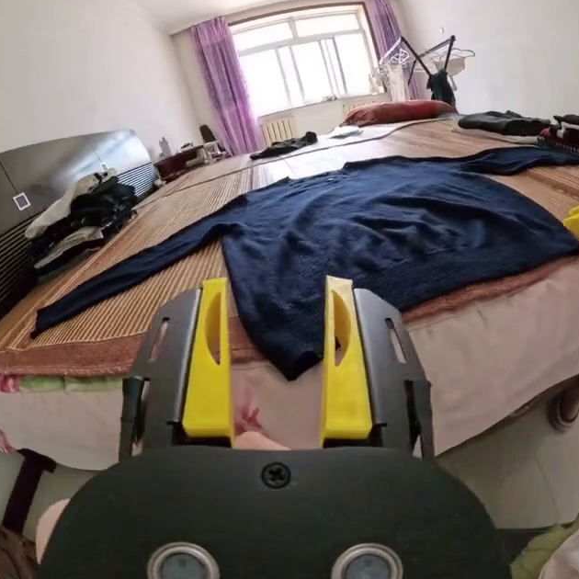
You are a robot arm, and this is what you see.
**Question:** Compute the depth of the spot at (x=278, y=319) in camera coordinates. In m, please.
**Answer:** 0.32 m.

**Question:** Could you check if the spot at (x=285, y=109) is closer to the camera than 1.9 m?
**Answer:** No.

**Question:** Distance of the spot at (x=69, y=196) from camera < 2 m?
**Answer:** Yes.

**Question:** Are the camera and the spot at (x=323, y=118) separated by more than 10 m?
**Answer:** No.

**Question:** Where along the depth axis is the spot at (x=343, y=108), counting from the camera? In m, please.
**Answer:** 4.07 m.

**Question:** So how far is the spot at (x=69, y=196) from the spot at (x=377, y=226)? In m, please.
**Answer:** 1.17 m.

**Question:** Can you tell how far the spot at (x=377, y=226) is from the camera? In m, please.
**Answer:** 0.45 m.

